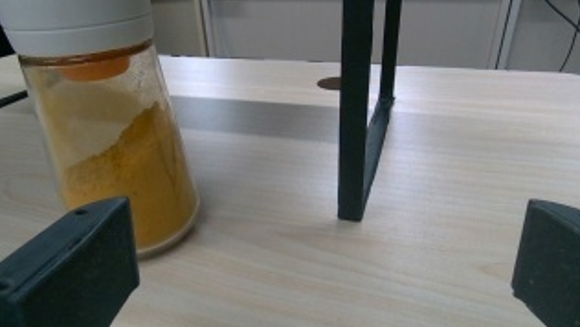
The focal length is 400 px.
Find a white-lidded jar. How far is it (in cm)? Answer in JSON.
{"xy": [70, 6], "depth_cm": 8.6}
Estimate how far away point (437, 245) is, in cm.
12.9
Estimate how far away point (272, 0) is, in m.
1.124
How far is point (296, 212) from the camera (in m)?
0.147
